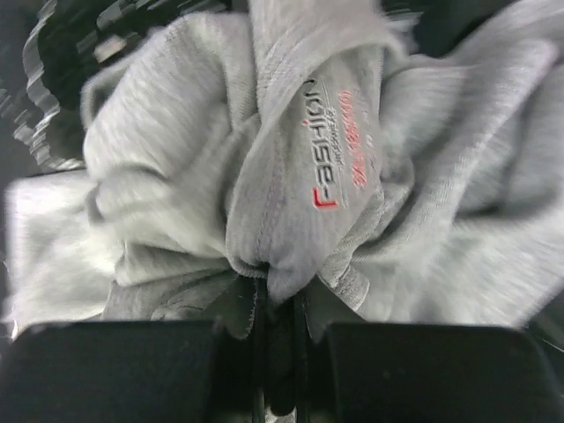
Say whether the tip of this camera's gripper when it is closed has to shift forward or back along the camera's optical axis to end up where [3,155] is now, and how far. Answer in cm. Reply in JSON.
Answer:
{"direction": "forward", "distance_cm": 2.4}

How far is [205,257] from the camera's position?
0.122 m

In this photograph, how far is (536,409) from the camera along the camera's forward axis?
2.9cm

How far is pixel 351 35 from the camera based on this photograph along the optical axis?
0.324 ft

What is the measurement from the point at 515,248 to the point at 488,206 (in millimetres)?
20

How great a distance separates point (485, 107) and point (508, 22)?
1.66 inches

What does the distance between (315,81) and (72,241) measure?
4.88 inches

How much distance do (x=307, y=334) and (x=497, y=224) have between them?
10.8 centimetres

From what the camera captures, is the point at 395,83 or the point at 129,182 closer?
the point at 129,182

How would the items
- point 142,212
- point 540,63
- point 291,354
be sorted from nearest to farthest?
point 291,354 < point 142,212 < point 540,63

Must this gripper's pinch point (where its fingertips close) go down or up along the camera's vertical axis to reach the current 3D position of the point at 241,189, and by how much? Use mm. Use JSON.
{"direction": "up", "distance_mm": 27}

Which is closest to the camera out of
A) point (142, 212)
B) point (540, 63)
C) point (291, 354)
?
point (291, 354)

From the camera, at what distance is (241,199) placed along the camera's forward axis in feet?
0.337

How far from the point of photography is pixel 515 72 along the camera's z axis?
0.424 ft

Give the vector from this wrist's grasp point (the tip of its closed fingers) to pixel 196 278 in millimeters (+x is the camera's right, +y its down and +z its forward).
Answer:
(-31, 4, -23)

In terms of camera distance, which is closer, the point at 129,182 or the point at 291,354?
the point at 291,354

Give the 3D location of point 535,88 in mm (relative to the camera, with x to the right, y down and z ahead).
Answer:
(100, -51, 137)

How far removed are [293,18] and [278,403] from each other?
106 mm

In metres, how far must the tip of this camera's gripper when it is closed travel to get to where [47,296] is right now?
0.107

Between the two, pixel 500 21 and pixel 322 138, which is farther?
pixel 500 21

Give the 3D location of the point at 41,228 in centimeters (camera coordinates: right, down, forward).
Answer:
(-10.9, 0.6, 15.3)

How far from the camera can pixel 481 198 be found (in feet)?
0.470

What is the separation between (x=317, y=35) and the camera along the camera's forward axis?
99mm

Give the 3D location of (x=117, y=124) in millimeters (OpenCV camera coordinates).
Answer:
(-55, -30, 113)

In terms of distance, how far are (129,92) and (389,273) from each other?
112 mm

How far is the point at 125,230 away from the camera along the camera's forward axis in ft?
0.377

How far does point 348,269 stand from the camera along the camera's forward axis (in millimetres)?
124
